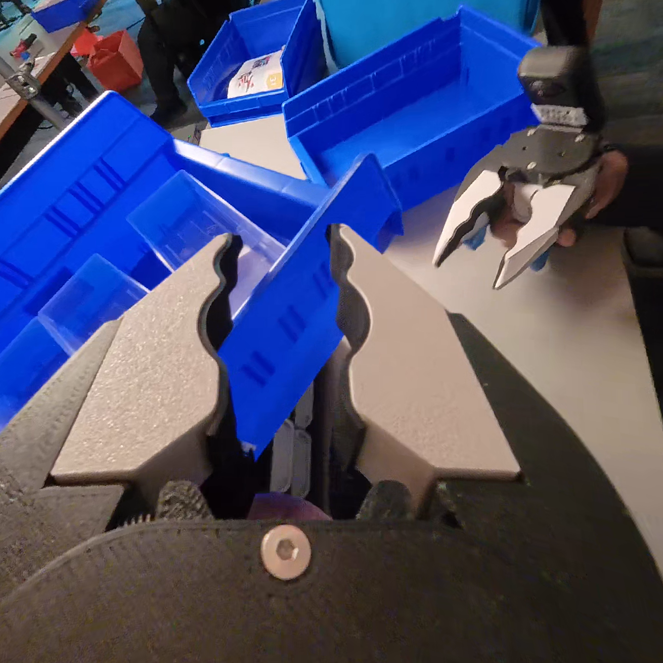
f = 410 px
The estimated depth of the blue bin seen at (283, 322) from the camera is 16.7 centimetres.
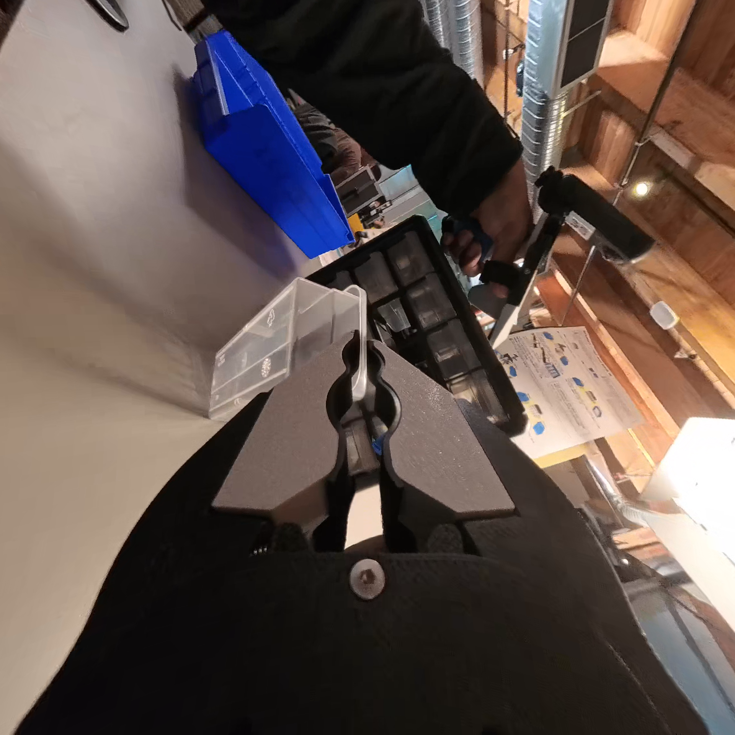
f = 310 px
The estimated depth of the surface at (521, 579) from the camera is 5.1 centimetres.
